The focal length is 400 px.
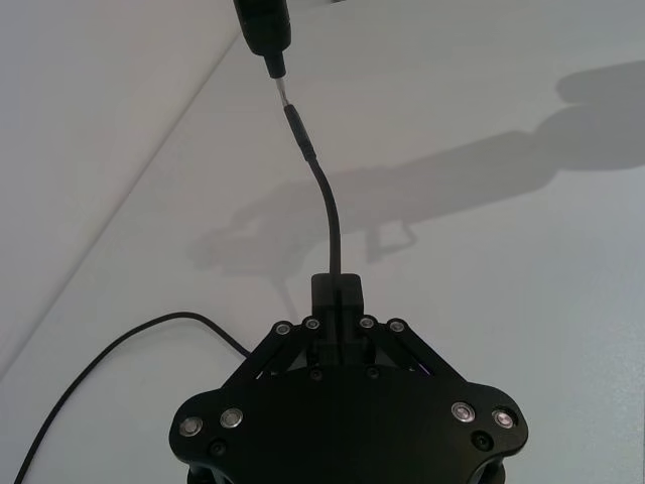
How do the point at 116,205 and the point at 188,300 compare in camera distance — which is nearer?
the point at 188,300

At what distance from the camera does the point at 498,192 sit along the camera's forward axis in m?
0.303

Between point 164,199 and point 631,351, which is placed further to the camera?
point 164,199

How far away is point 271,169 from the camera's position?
0.425 metres

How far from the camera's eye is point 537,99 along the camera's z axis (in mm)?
347

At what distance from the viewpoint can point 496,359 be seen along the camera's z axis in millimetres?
242

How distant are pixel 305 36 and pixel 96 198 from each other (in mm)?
369

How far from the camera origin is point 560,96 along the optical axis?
1.117 feet

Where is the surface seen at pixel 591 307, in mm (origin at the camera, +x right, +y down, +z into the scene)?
(164, 39, 239)

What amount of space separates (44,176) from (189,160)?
15.5 centimetres

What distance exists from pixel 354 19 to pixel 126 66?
0.323 metres

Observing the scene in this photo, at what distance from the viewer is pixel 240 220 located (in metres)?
0.392

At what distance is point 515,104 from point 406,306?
0.217 metres

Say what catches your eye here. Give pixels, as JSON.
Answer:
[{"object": "cable", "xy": [334, 224]}]

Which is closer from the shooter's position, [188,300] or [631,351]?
[631,351]

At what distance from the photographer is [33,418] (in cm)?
33.3

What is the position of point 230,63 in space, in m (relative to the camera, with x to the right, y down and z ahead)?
(-0.144, -0.285, 0.623)

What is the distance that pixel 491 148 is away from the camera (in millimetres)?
329
